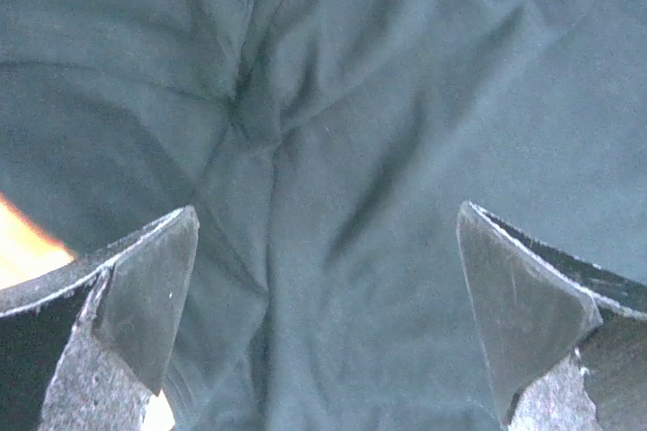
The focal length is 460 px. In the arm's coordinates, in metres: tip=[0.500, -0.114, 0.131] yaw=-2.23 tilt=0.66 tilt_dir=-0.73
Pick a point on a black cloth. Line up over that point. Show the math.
Black cloth: pixel (355, 60)
Going straight down, the gripper lands at: (316, 151)
Error right in the image ≈ 0.022 m
Error up in the image ≈ 0.050 m
Image right, in the arm's axes = (cos(yaw), sin(yaw)) = (cos(-2.23), sin(-2.23)) = (-0.612, -0.790)
Image up, in the arm's axes = (-sin(yaw), cos(yaw)) = (0.790, -0.612)
Move = error right × image right + error up × image up = 0.022 × (-0.612, -0.790) + 0.050 × (0.790, -0.612) = (0.026, -0.048) m
Target = tip + move = (0.500, -0.114) + (0.026, -0.048) = (0.526, -0.162) m
Distance to move = √(0.026² + (-0.048)²) = 0.055 m
Lined up before moving (within 0.02 m)? 0.055 ≥ 0.02, so no
